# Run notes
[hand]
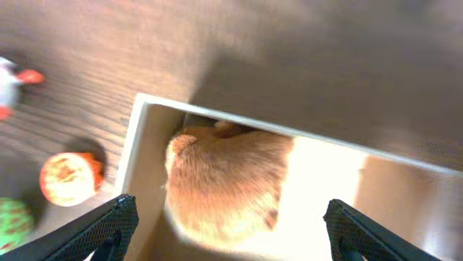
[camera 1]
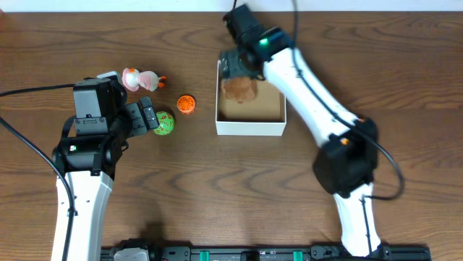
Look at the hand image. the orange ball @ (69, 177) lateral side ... Left.
